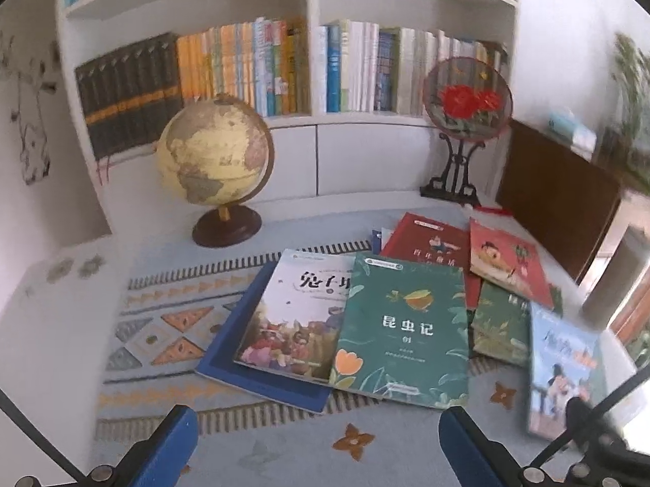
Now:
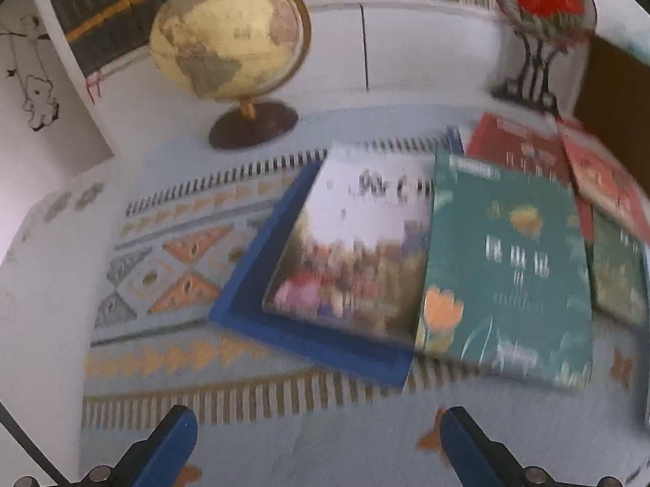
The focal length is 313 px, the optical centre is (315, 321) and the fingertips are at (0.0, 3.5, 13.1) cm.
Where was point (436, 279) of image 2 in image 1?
[345, 345]
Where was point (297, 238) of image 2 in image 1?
[256, 318]
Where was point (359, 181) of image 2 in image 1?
[300, 279]
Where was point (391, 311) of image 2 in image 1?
[315, 365]
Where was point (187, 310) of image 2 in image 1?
[181, 363]
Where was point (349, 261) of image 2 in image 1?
[290, 334]
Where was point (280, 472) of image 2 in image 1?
[243, 467]
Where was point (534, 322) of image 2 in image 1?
[417, 368]
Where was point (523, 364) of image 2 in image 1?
[407, 396]
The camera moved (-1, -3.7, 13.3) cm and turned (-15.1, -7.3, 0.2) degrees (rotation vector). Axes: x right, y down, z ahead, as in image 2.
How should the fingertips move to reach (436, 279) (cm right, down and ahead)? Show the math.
In image 1: (345, 345)
Lens distortion: too large to triangulate
Depth by eye: about 22.2 cm
Right of the camera: about 9.1 cm
Down from the camera: about -3.1 cm
From the fingertips = (right, down, depth) - fingertips = (9.1, -3.1, 22.2) - (0.0, 3.5, 13.1) = (9.1, -6.6, 9.1) cm
If I closed now, would that point be between the fingertips? no
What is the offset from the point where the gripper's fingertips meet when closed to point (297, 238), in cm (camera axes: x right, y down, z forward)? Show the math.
In image 1: (256, 318)
Lens distortion: small
Without the rotation = (256, 318) rotated by (15.1, 7.3, -0.2) degrees = (295, 234)
Parallax in y = 234 - 238 = -4 px, too small to triangulate
Depth by eye: about 26.8 cm
Right of the camera: about -1.6 cm
Down from the camera: about -7.3 cm
From the fingertips = (right, down, depth) - fingertips = (-1.6, -7.3, 26.8) - (0.0, 3.5, 13.1) = (-1.6, -10.8, 13.7) cm
If I closed now, would that point be between the fingertips? no
